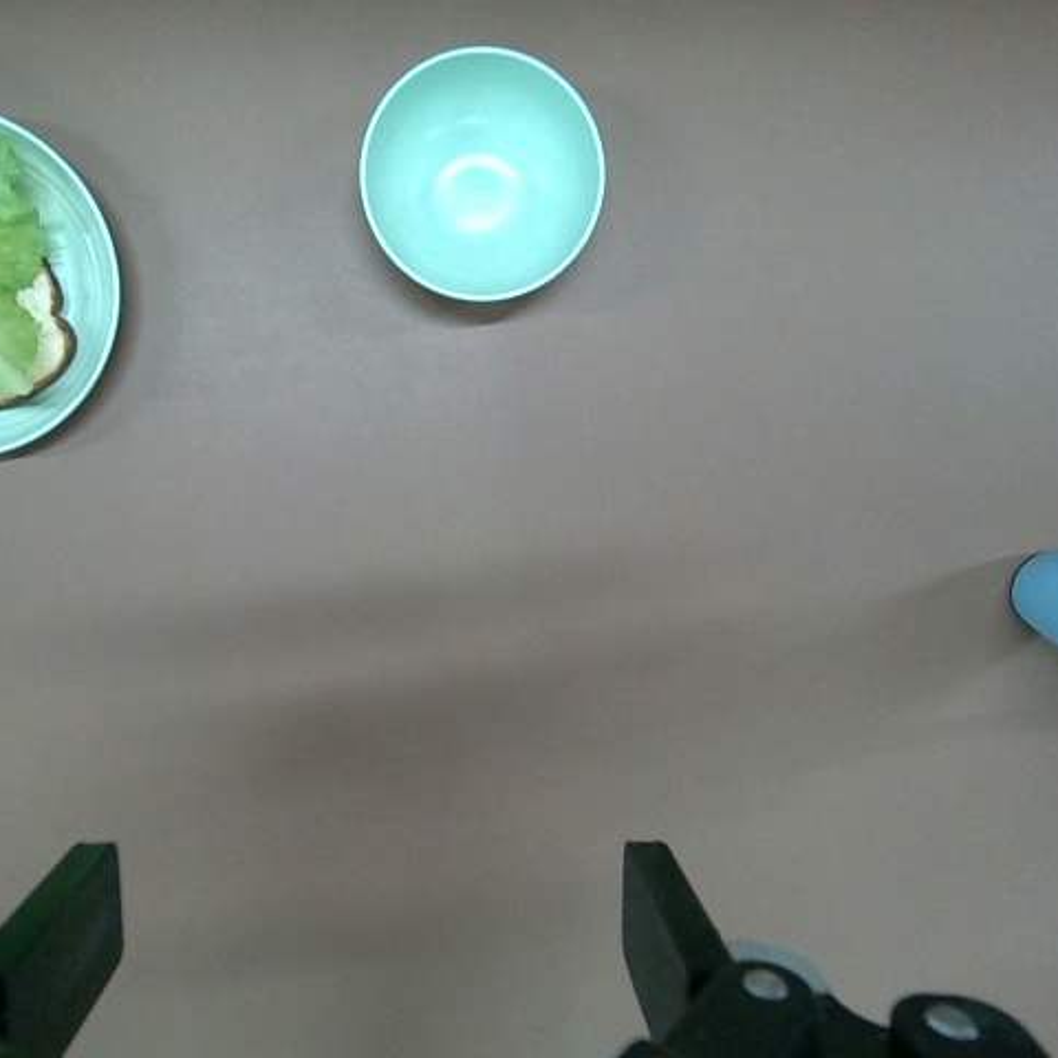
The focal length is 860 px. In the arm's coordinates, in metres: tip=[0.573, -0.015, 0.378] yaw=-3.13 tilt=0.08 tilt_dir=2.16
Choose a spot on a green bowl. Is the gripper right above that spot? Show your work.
Green bowl: at (481, 175)
Going straight down, the gripper lands at: (383, 541)
Gap right in the picture ≈ 0.066 m
Gap up in the picture ≈ 0.220 m
Picture right, in the arm's axes = (cos(yaw), sin(yaw)) = (cos(-3.13), sin(-3.13)) = (-1.000, -0.012)
Picture up, in the arm's axes = (-sin(yaw), cos(yaw)) = (0.012, -1.000)
Move = gap right · picture right + gap up · picture up = 0.066 · (-1.000, -0.012) + 0.220 · (0.012, -1.000) = (-0.063, -0.221) m
New position = tip + move = (0.573, -0.015) + (-0.063, -0.221) = (0.510, -0.236) m
Length of the move = √((-0.063)² + (-0.221)²) = 0.230 m
Lined up (within 0.02 m)? 0.230 ≥ 0.02, so no
